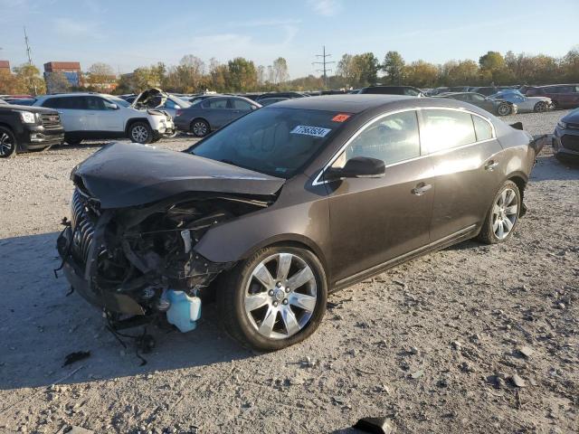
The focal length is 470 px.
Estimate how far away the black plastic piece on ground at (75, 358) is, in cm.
311.7
